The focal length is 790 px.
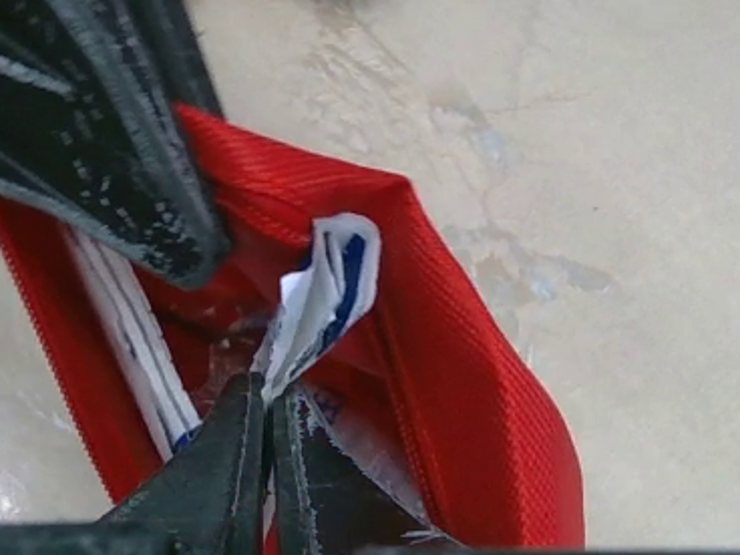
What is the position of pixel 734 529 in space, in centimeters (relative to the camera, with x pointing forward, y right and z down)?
(36.2, 15.9, 11.1)

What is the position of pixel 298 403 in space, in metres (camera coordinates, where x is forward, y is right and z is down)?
(0.124, -0.011, 0.020)

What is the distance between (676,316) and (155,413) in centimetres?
29.6

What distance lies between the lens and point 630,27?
435 millimetres

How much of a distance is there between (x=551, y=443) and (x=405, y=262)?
37 mm

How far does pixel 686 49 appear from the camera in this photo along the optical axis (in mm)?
436

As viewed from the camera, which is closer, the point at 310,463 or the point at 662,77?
the point at 310,463

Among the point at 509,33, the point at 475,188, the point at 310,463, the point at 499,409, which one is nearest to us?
the point at 310,463

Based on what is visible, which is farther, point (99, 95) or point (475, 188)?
point (475, 188)

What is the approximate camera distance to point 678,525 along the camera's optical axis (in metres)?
0.359

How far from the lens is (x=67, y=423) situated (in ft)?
1.082

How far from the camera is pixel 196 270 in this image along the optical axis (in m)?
0.127

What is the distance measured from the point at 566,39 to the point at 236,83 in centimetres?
17.3

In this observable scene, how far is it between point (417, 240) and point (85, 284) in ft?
0.226

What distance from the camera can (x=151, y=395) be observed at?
0.157 meters

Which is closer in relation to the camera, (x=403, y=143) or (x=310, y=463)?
(x=310, y=463)

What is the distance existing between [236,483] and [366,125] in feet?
1.049

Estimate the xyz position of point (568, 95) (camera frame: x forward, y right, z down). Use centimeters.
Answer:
(41.7, 9.9, -9.2)

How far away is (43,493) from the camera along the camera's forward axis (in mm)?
320

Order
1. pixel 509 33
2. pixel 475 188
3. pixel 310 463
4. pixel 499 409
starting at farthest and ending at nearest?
pixel 509 33 > pixel 475 188 > pixel 499 409 > pixel 310 463

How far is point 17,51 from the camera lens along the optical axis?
0.110 meters

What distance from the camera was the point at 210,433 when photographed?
10.9 centimetres

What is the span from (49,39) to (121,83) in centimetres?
1.2
